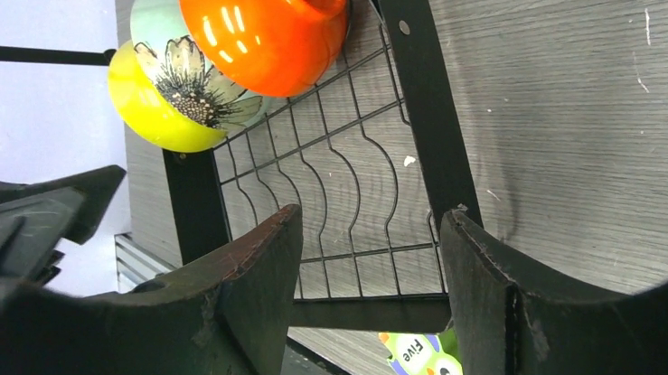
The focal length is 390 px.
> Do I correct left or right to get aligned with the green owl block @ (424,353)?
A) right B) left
A) right
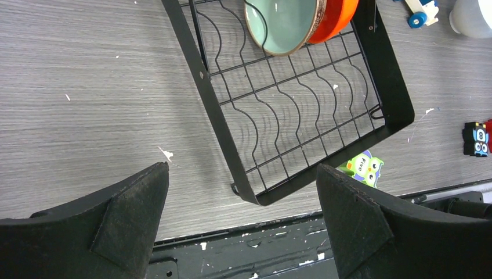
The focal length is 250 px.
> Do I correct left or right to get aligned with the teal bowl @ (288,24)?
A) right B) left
A) right
